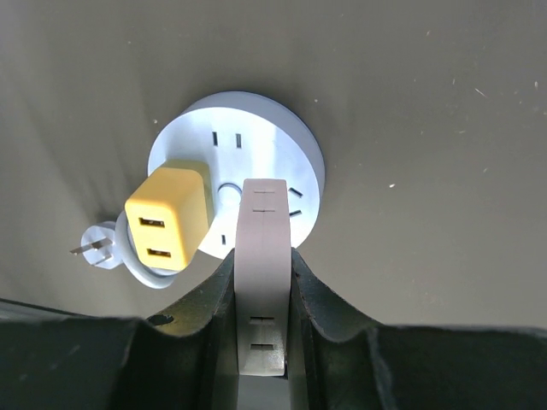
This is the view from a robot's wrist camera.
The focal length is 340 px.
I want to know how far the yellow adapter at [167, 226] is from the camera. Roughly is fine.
Close to 15 cm.

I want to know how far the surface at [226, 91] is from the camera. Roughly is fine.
Close to 18 cm.

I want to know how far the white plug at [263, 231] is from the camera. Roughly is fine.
Close to 10 cm.

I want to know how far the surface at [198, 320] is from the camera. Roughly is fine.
Close to 7 cm.

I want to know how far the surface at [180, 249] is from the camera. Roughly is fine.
Close to 16 cm.

